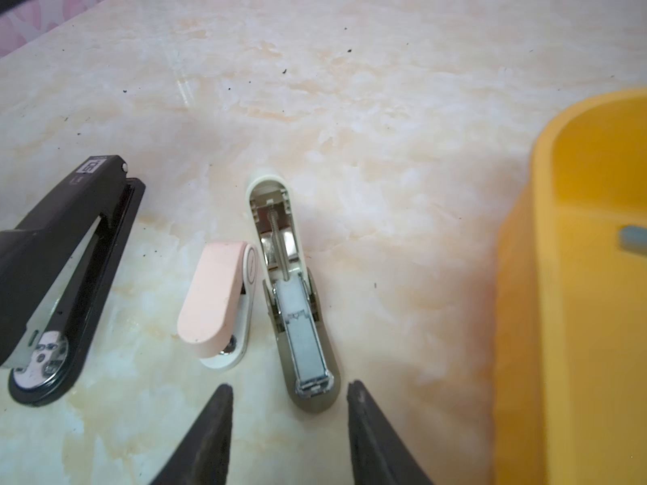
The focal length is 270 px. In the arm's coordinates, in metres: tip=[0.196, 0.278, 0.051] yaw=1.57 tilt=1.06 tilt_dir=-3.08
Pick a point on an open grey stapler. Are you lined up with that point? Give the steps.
Open grey stapler: at (293, 294)
Where the gripper would land, going straight down: (296, 408)
Offset right in the image ≈ 0.001 m
Offset up in the image ≈ 0.047 m
Image right, in the arm's axes = (cos(yaw), sin(yaw)) = (cos(1.57), sin(1.57)) = (0.001, 1.000)
Image up, in the arm's axes = (-sin(yaw), cos(yaw)) = (-1.000, 0.001)
Move = offset right × image right + offset up × image up = 0.001 × (0.001, 1.000) + 0.047 × (-1.000, 0.001) = (-0.047, 0.001) m
Target = tip + move = (0.196, 0.278) + (-0.047, 0.001) = (0.149, 0.279) m
Length of the move = √((-0.047)² + 0.001²) = 0.047 m
Lined up (within 0.02 m)? 0.047 ≥ 0.02, so no
